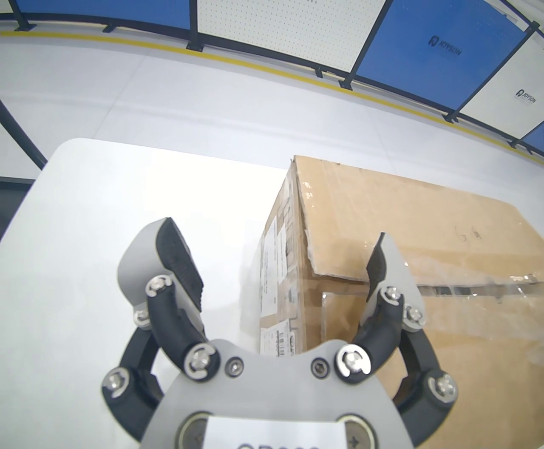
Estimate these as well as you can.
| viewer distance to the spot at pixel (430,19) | 155 centimeters |
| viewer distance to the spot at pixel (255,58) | 186 centimeters |
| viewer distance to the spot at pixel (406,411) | 6 centimeters |
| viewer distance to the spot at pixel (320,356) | 6 centimeters |
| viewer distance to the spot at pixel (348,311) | 12 centimeters |
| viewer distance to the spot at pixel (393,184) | 19 centimeters |
